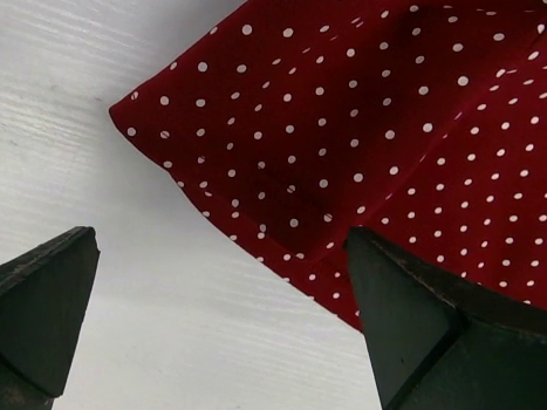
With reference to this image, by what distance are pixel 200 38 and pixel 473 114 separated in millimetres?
114

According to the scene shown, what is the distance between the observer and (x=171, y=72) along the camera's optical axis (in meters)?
0.155

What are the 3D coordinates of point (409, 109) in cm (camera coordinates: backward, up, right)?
(-17.2, 3.5, 5.0)

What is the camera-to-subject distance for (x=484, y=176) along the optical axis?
20.4 cm

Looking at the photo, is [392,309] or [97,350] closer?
[392,309]

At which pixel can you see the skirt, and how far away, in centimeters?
[424, 74], 16.8 centimeters

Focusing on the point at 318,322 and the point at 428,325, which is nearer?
the point at 428,325

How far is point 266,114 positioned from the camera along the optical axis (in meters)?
0.174

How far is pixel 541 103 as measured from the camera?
192 mm

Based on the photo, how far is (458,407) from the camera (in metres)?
0.081

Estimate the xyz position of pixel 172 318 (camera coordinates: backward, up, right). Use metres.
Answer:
(-0.220, -0.055, -0.049)

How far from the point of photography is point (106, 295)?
20.9 cm

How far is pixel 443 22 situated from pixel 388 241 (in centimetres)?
8.9

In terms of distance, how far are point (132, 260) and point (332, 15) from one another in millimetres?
131

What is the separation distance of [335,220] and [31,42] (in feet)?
0.439

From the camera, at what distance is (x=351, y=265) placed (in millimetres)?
150

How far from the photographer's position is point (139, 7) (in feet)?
0.513

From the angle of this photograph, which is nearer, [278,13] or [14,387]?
[14,387]
